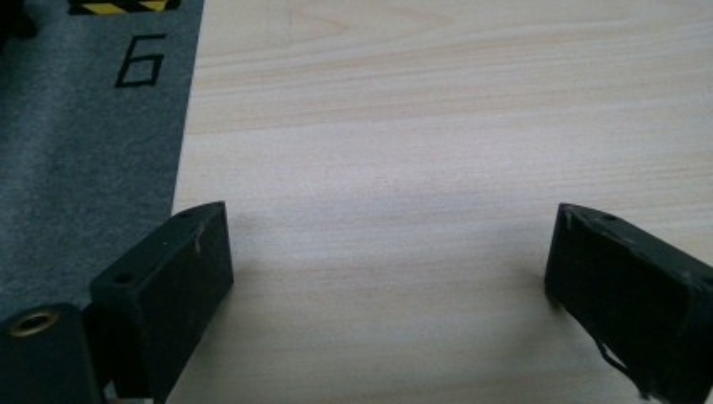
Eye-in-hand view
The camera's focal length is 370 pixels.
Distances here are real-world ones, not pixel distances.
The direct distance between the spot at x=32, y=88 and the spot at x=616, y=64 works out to 119.0 centimetres.
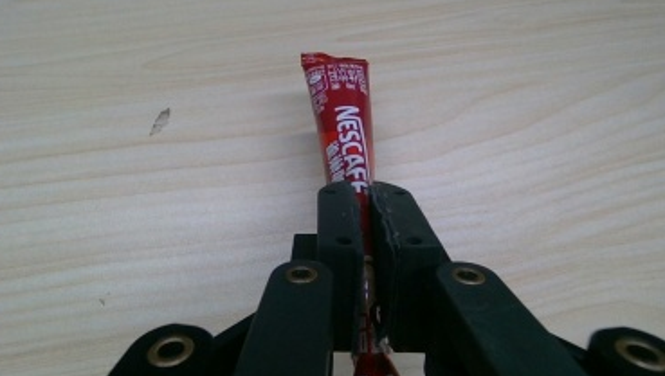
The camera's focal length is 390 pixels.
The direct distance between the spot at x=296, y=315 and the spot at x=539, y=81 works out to 19.4 centimetres.
